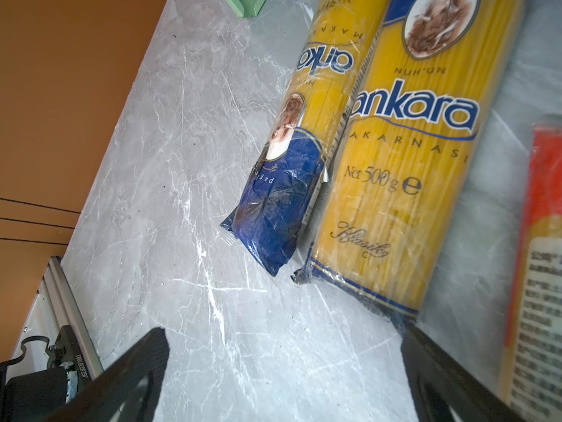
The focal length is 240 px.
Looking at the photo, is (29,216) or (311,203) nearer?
(311,203)

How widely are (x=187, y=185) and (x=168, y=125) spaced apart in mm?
126

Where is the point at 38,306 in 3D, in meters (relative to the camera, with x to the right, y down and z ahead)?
(-0.504, 0.186, 0.513)

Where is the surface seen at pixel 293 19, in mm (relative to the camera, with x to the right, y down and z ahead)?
(14, -199, 256)

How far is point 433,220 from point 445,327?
57 mm

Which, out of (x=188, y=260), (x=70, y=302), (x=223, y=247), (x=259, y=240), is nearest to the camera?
(x=259, y=240)

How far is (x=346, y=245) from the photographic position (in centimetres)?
13.6

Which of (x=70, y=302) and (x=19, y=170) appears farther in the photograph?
(x=19, y=170)

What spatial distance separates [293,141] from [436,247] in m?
0.113

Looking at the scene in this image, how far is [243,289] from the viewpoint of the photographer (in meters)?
0.218

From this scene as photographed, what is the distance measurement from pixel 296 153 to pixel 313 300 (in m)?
0.104

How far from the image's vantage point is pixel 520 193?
0.124 metres

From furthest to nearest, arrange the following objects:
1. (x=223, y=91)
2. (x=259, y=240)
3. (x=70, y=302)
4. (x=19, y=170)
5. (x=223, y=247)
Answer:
(x=19, y=170) > (x=70, y=302) > (x=223, y=91) > (x=223, y=247) > (x=259, y=240)

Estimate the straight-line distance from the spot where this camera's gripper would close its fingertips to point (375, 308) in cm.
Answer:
5.7

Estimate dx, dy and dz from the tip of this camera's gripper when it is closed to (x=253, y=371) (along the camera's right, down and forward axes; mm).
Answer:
(-23, 73, 99)

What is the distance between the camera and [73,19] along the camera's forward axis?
0.434 meters

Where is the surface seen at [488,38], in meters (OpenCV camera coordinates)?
(0.117, -0.090, 0.126)

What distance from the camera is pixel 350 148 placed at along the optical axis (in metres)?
0.152

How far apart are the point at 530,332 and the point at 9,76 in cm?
69.8

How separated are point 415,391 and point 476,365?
0.063 meters

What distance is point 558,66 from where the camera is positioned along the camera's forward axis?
0.125 m

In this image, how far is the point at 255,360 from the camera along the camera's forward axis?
0.195 m

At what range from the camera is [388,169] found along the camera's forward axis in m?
0.134

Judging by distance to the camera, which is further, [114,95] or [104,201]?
[114,95]

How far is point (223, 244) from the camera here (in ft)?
0.801

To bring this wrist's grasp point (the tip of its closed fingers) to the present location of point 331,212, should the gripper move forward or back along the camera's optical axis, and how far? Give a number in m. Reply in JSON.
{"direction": "forward", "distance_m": 0.052}

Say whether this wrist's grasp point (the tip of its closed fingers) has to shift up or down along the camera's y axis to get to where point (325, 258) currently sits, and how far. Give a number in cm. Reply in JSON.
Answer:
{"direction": "up", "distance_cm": 2.1}
